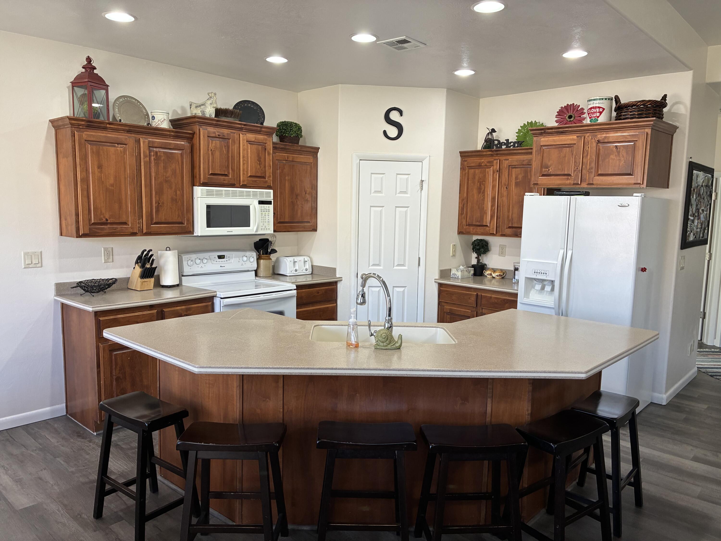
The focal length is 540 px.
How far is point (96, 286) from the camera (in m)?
4.03
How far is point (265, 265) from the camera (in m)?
5.22
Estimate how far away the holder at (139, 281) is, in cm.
435.9
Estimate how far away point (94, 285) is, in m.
4.03
